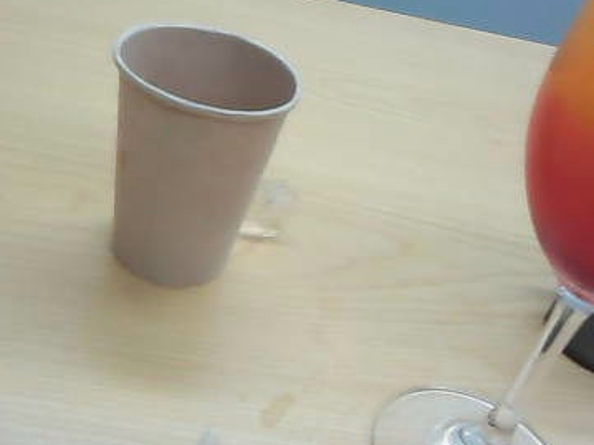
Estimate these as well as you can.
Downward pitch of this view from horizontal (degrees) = 34
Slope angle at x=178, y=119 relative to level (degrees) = 82
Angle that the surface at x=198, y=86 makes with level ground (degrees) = 75
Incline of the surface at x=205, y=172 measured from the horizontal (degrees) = 80
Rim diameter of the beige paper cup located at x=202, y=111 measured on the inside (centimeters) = 6.6
